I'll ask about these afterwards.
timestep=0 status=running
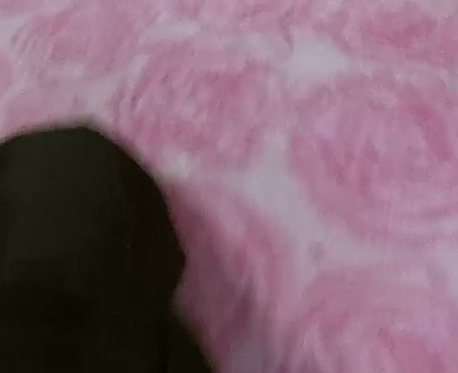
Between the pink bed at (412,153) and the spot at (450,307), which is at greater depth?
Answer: pink bed at (412,153)
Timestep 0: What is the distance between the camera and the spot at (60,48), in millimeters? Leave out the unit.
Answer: 389
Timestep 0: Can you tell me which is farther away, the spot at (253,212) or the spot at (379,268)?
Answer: spot at (253,212)
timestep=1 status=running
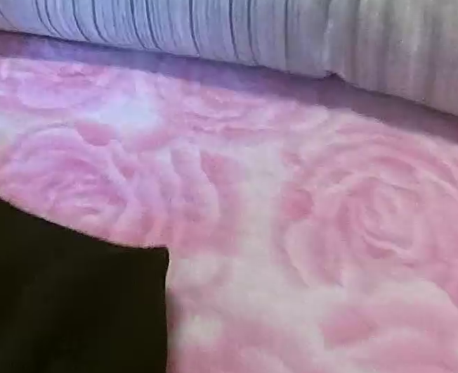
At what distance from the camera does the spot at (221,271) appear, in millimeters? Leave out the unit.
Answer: 182
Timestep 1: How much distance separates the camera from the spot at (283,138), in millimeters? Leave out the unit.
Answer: 226
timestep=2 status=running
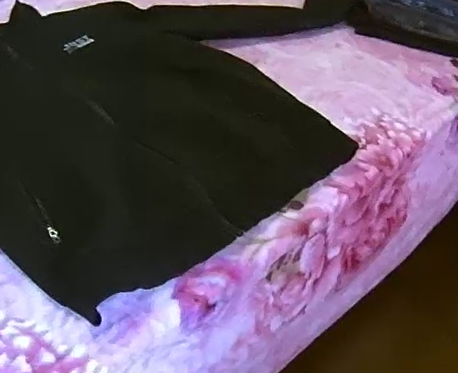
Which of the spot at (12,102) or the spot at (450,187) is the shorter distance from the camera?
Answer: spot at (12,102)
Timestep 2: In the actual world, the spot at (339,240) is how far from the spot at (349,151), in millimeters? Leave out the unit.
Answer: 126
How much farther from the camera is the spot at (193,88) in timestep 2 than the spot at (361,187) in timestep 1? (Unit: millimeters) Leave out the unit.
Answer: 578
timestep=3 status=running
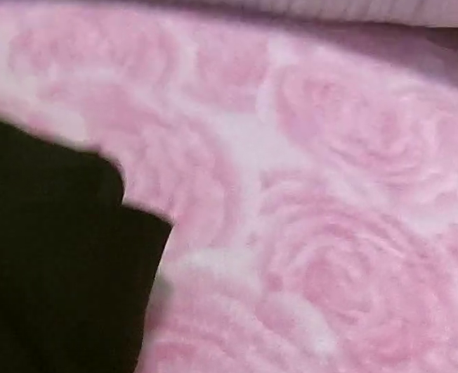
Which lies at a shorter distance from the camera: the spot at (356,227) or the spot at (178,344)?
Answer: spot at (178,344)
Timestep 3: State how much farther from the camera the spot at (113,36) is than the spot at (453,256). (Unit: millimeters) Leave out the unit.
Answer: 81
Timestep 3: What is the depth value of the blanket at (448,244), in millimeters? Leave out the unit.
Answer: 271
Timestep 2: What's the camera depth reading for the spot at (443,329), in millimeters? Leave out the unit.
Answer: 1126
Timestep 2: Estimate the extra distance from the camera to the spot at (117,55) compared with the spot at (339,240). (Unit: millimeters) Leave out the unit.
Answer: 115
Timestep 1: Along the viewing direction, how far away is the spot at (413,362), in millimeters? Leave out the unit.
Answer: 158
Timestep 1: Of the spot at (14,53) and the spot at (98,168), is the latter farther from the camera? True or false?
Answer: false
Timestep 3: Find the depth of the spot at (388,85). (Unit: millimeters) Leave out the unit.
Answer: 372
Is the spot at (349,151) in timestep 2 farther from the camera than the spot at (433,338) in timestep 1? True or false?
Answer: true
